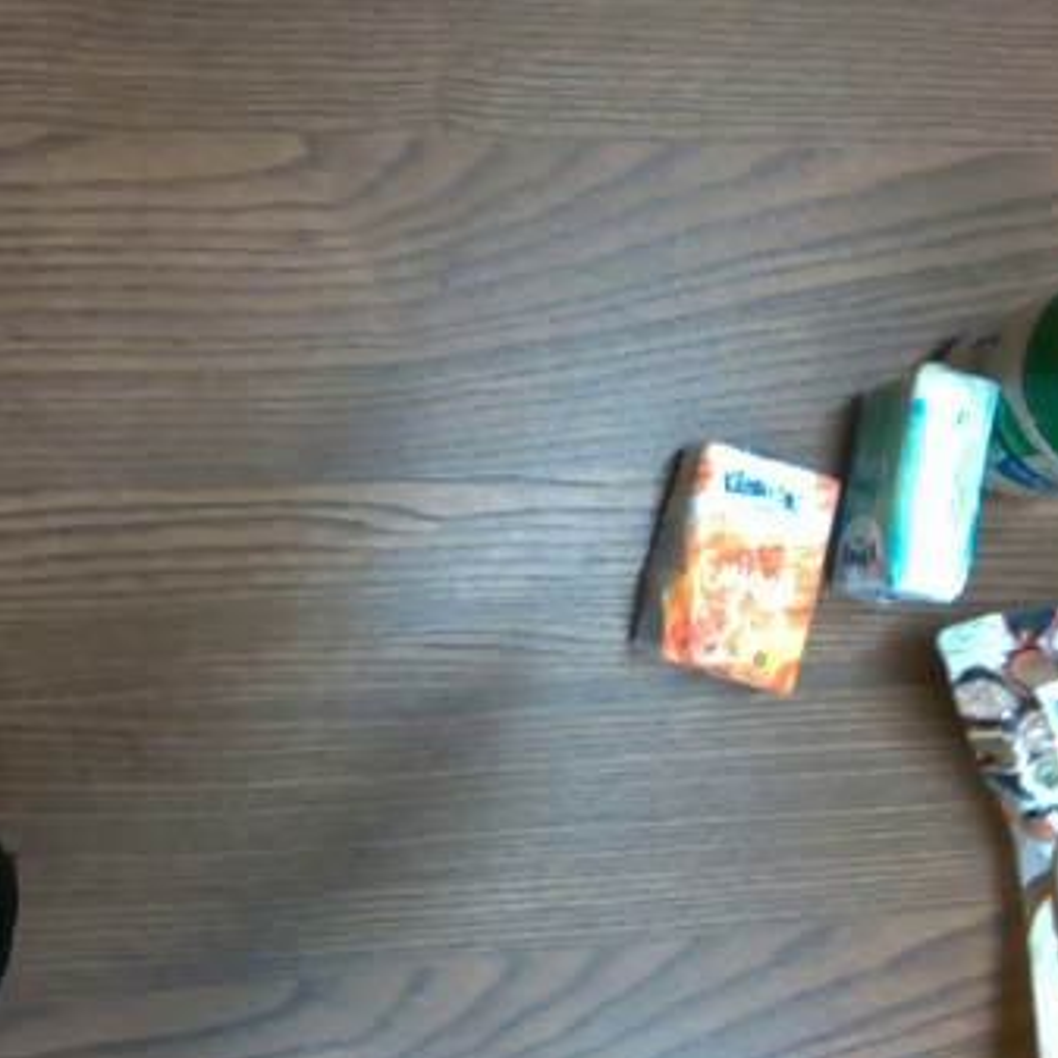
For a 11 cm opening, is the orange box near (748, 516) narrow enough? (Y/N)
Y
